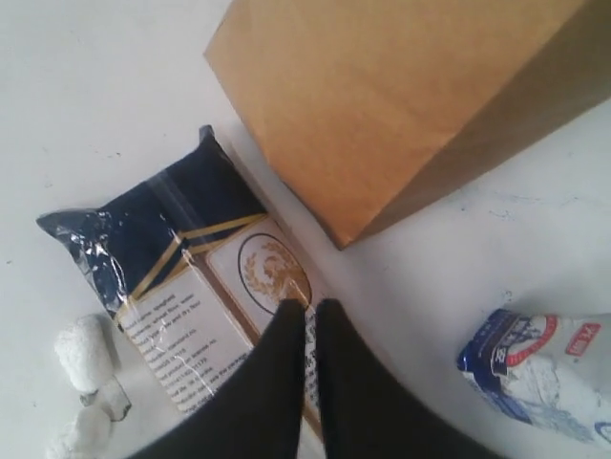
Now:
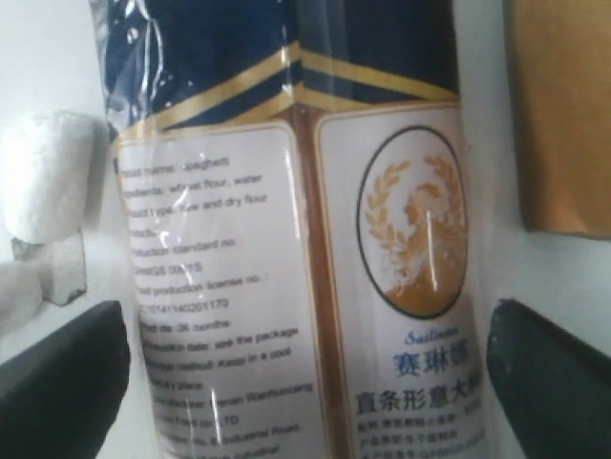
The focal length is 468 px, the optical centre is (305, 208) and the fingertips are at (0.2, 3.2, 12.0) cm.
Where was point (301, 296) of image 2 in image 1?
[239, 336]
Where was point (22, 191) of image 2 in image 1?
[79, 364]
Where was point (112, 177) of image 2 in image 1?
[119, 336]
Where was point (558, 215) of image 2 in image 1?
[342, 237]
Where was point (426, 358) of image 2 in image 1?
[310, 331]
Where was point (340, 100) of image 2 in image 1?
[211, 243]
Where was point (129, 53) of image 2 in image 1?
[106, 273]
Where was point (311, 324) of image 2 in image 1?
[250, 346]
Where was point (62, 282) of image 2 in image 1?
[116, 407]
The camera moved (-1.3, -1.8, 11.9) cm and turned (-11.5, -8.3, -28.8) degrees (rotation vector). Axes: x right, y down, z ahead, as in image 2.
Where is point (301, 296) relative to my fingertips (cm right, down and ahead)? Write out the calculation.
In image 1: (239, 336)
Lens distortion: small
With the camera's turn undone = (239, 336) rotated by (11.5, 8.3, 28.8) degrees = (277, 213)
Parallax in y = 213 - 296 = -83 px
Pixels from centre = 213 - 208 = 5 px
Depth = (focal length * move down - pixels from centre * move ahead) / parallax = (468 * (-1.8) - 5 * 11.9) / (-83) = (-842.4 - 59.5) / (-83) = -901.9 / (-83) = 10.9 cm
Right of the camera = (x - centre x) * depth / focal length = (301 - 305) * 10.9 / 468 = -0.1 cm
Down from the camera = (y - centre y) * depth / focal length = (296 - 208) * 10.9 / 468 = 2.0 cm
From the fingertips = (right, down, depth) - fingertips = (-0.1, 2.0, 10.9) - (0.2, 3.2, 12.0) = (-0.3, -1.2, -1.1) cm
Between the fingers? maybe
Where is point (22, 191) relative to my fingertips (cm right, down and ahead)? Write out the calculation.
In image 1: (79, 364)
Lens distortion: small
With the camera's turn undone = (79, 364) rotated by (11.5, 8.3, 28.8) degrees = (139, 162)
Parallax in x = 139 - 22 = 117 px
Pixels from centre = 139 - 305 = -166 px
Depth = (focal length * move right - pixels from centre * move ahead) / parallax = (468 * (-1.3) - (-166) * 11.9) / 117 = (-608.4 - (-1975.4)) / 117 = 1367 / 117 = 11.7 cm
Right of the camera = (x - centre x) * depth / focal length = (22 - 305) * 11.7 / 468 = -7.1 cm
Down from the camera = (y - centre y) * depth / focal length = (191 - 208) * 11.7 / 468 = -0.4 cm
From the fingertips = (right, down, depth) - fingertips = (-7.1, -0.4, 11.7) - (0.2, 3.2, 12.0) = (-7.3, -3.6, -0.3) cm
Between the fingers? no
